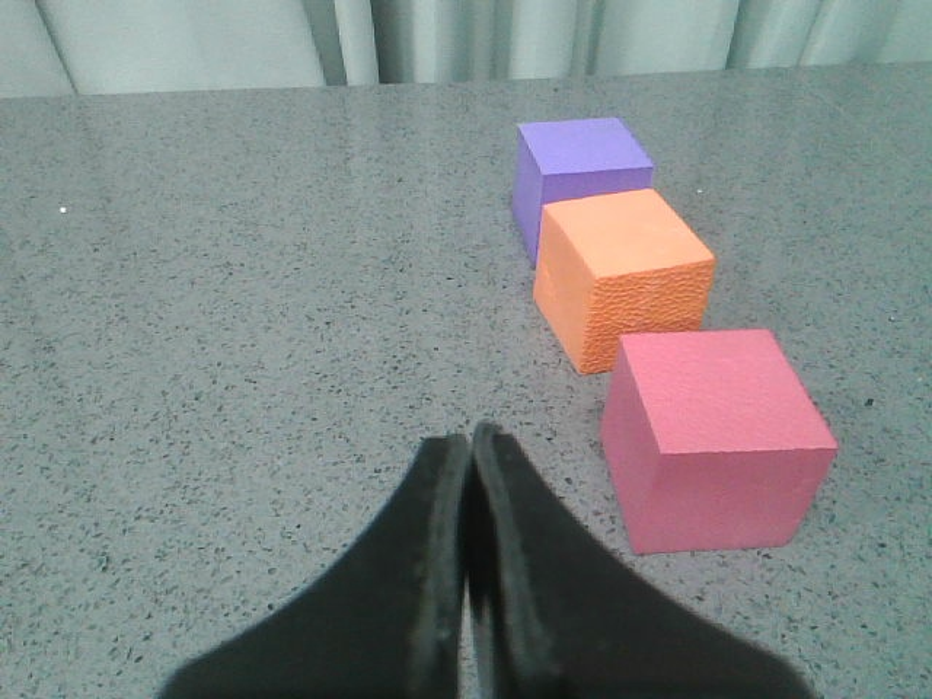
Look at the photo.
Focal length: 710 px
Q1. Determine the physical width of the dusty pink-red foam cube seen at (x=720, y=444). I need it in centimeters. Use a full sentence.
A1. The physical width of the dusty pink-red foam cube seen at (x=720, y=444) comes out to 8.5 centimeters.

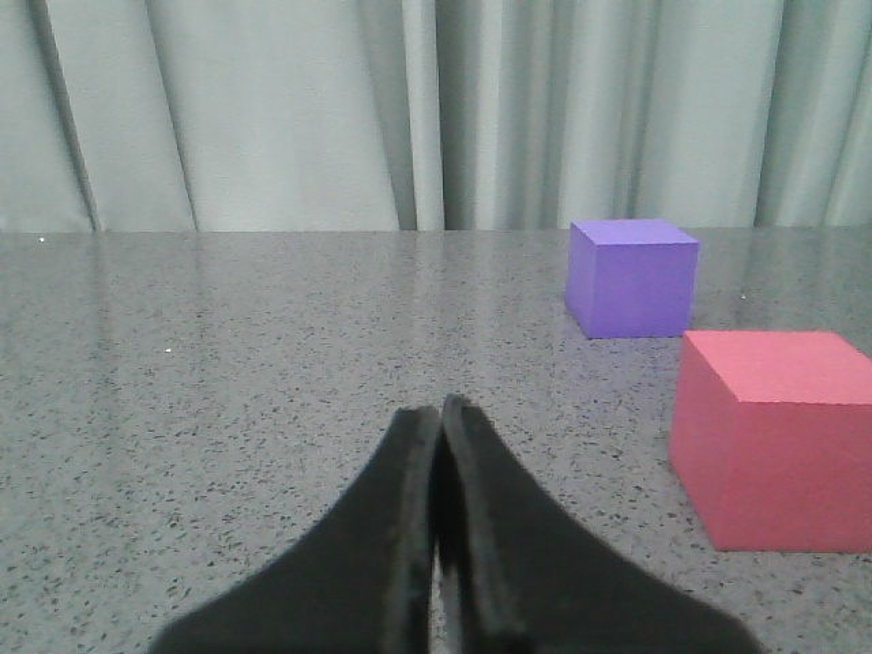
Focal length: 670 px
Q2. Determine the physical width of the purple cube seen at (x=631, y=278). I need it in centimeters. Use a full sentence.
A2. The physical width of the purple cube seen at (x=631, y=278) comes out to 7.9 centimeters.

